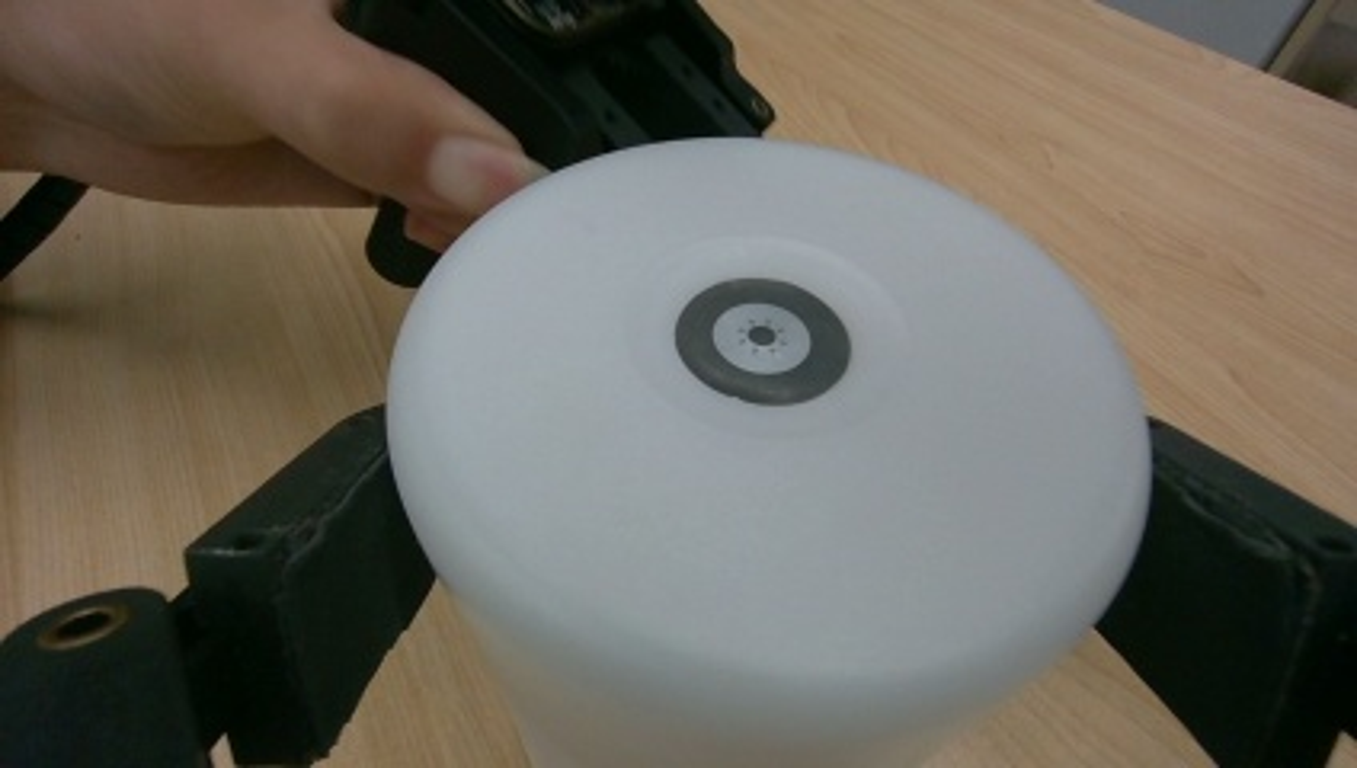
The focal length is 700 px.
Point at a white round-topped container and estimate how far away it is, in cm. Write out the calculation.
Pixel: (769, 449)
Opposite edges: (395, 454), (1147, 454)
Size in the image = 1147 - 395 = 752 px
Physical size ≈ 7.1 cm
Distance from the camera = focal length · physical size / size in the image = 700 · 7.1 / 752 = 6.6 cm
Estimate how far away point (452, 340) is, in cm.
7.1
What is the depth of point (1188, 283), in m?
0.269
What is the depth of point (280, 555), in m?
0.060
